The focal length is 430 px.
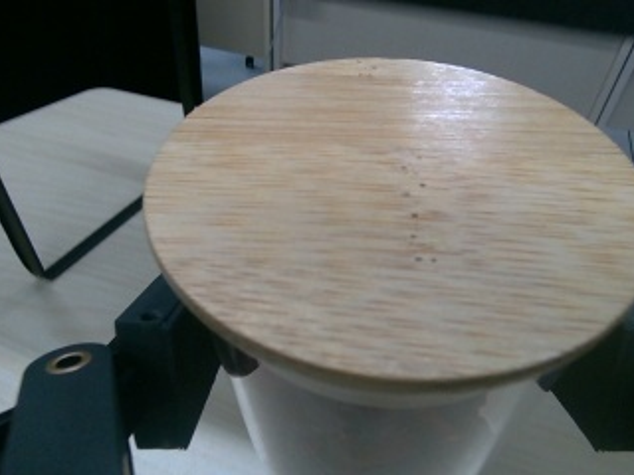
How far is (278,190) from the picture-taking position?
0.067 meters

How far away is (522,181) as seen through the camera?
0.068 meters

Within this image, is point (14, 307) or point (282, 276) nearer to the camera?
point (282, 276)

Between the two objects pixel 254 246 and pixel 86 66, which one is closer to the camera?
pixel 254 246

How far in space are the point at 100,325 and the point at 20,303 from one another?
6.9 centimetres

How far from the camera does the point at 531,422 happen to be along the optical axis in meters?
0.278

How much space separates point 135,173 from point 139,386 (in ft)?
1.527

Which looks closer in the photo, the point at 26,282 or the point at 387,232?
the point at 387,232

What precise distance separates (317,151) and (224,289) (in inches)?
1.23

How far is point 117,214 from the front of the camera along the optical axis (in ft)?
1.381

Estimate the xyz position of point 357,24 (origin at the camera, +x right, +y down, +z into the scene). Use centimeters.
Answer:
(14.1, -73.2, 147.0)

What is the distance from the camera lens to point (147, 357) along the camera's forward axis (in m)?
0.072

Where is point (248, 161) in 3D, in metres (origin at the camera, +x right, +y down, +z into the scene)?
(-0.011, -0.013, 0.072)

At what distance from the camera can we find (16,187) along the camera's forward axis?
461mm

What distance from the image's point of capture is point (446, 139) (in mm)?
76

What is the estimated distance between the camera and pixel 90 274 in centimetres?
36.6

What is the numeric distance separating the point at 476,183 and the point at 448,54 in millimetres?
1519

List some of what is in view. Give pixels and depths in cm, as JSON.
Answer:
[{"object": "round bamboo lid", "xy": [401, 212], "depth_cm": 6.3}]
